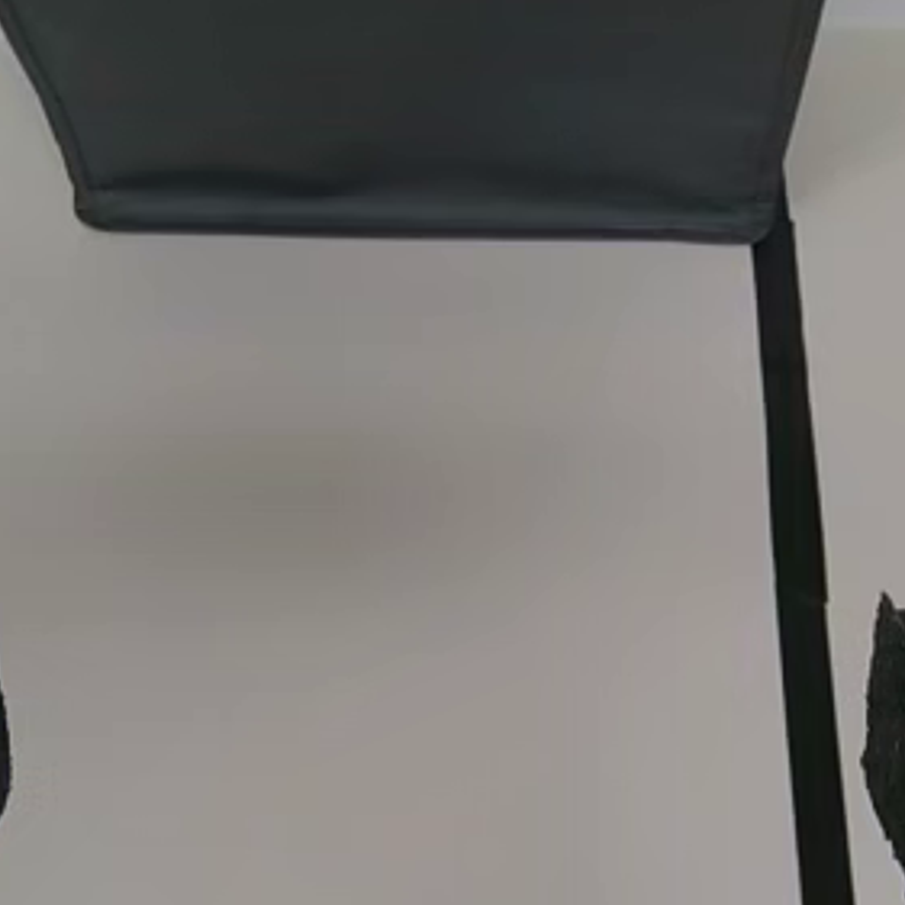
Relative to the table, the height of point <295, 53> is 9.4 centimeters.
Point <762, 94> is 7.3 centimeters above the table.
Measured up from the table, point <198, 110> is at 6.3 centimeters.
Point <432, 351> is 0.0 centimeters above the table.
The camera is 43.2 centimeters above the table.
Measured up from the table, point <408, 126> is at 5.6 centimeters.
